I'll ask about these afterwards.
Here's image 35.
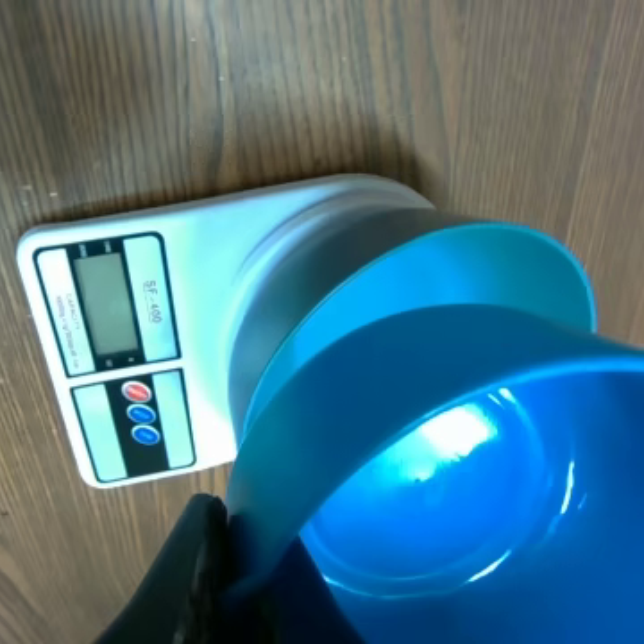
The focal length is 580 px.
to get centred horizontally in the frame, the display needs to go right.
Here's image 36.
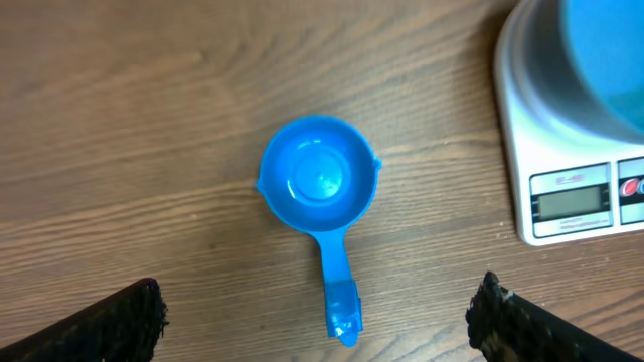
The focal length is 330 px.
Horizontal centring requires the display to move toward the left.
